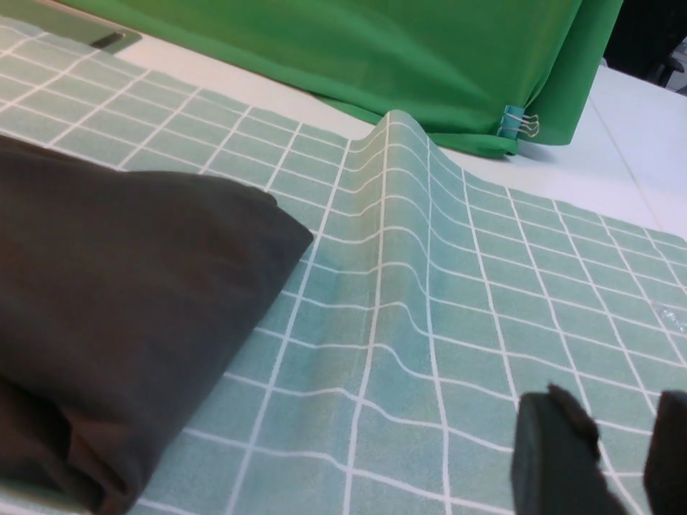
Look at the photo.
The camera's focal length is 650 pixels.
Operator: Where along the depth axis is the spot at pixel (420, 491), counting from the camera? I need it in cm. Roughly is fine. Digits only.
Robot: 30
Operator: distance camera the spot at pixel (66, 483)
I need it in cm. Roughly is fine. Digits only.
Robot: 24
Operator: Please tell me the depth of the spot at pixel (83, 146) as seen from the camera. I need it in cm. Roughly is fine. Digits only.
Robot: 48
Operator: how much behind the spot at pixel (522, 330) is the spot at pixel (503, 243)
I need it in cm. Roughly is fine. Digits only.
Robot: 10
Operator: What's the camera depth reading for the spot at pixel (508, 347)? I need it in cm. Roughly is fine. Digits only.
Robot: 42
